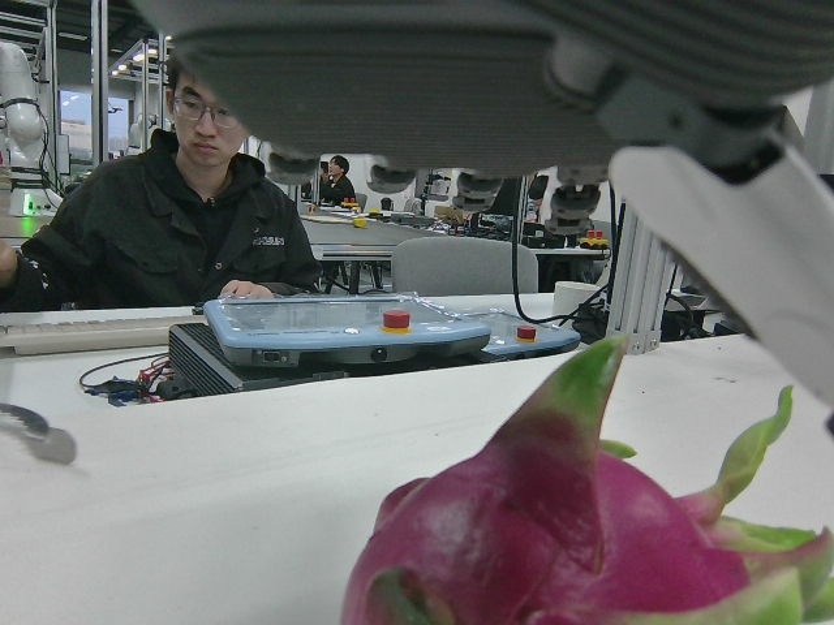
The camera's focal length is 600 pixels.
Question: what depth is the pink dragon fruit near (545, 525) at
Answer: ~13 cm

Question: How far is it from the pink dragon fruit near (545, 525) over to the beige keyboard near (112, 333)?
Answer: ~84 cm

